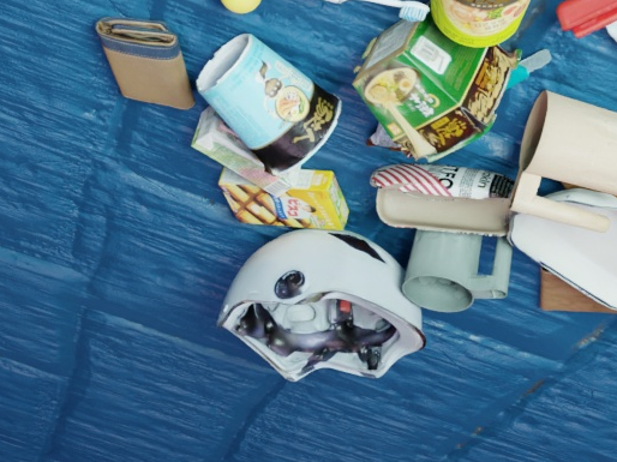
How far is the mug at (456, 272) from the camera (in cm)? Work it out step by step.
Endpoints: (405, 271), (510, 271)
Physical size: about 12.2 cm
Size in the image = 510 - 405 = 105 px
Focal length: about 1100 px
Distance from the camera = focal length * physical size / size in the image = 1100 * 12.2 / 105 = 127.8 cm
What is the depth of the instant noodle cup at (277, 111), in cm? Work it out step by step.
Endpoints: (216, 50), (317, 151)
Physical size: about 14.5 cm
Size in the image = sqrt((317 - 216)^2 + (151 - 50)^2) = 143 px
Distance from the camera = focal length * physical size / size in the image = 1100 * 14.5 / 143 = 111.5 cm
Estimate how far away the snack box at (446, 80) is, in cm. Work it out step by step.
Endpoints: (358, 66), (493, 123)
Physical size: about 13.7 cm
Size in the image = sqrt((493 - 358)^2 + (123 - 66)^2) = 147 px
Distance from the camera = focal length * physical size / size in the image = 1100 * 13.7 / 147 = 102.5 cm
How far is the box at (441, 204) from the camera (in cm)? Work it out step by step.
Endpoints: (370, 183), (511, 196)
Physical size: about 15.7 cm
Size in the image = sqrt((511 - 370)^2 + (196 - 183)^2) = 142 px
Distance from the camera = focal length * physical size / size in the image = 1100 * 15.7 / 142 = 121.6 cm
